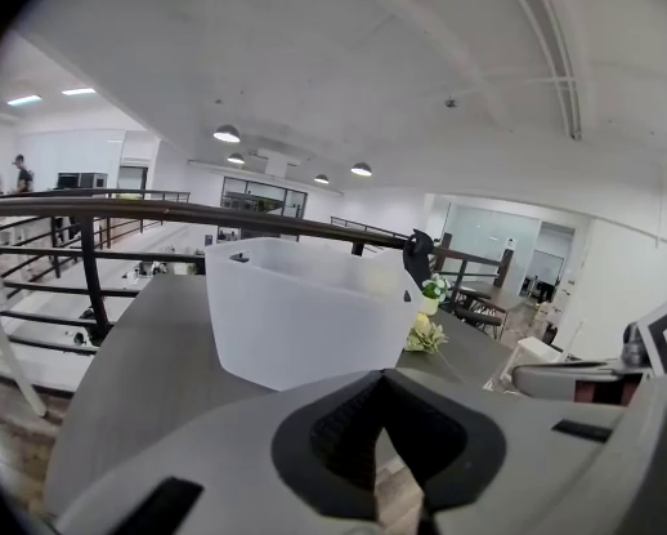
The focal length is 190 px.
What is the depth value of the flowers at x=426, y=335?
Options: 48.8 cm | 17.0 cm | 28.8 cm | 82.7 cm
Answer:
48.8 cm
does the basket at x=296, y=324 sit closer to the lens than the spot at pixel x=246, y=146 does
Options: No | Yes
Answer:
Yes
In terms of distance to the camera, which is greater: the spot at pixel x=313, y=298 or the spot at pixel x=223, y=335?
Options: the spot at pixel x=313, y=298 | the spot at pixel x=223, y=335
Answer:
the spot at pixel x=223, y=335
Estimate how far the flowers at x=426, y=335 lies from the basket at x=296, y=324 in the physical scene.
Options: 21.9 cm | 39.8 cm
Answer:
39.8 cm
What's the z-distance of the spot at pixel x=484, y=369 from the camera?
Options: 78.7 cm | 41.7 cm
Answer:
41.7 cm
